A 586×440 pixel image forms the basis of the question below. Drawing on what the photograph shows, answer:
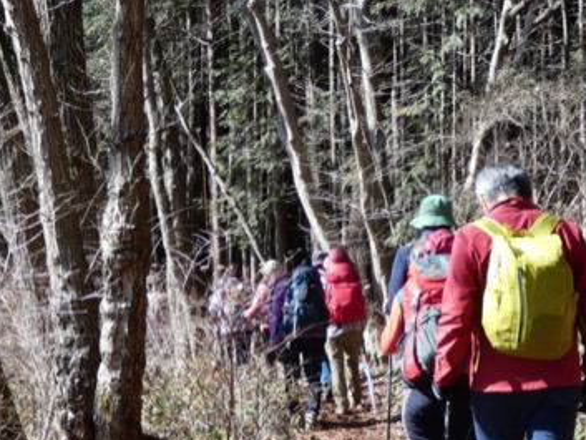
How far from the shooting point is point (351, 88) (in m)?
15.7

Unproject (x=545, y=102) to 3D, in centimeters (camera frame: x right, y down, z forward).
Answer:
(336, -155, 1507)

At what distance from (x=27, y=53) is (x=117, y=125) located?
1004mm

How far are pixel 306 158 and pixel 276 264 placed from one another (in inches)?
55.4

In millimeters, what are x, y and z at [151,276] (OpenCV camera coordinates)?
(-1408, 564, 11011)

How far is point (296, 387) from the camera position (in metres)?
12.1

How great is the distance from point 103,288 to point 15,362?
3.29 feet

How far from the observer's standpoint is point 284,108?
13806mm

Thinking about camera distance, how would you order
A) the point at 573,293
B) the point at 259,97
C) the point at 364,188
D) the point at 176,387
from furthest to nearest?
the point at 259,97
the point at 364,188
the point at 176,387
the point at 573,293

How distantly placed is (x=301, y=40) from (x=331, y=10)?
11.7 meters

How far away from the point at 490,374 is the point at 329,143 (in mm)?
21616

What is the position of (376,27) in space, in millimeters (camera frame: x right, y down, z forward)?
(1114, -2584, 15272)

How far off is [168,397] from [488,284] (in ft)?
14.5

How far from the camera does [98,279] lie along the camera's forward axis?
738 centimetres

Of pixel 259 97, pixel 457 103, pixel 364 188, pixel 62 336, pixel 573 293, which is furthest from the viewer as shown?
pixel 259 97

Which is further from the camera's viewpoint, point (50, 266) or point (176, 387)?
point (176, 387)

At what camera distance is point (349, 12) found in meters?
17.5

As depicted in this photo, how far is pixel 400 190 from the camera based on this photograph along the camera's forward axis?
68.9 feet

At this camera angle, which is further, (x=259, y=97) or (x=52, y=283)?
(x=259, y=97)

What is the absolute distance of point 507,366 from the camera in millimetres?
5233

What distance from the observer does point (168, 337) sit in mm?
10193

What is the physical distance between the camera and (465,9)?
20838mm

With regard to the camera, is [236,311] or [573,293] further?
[236,311]
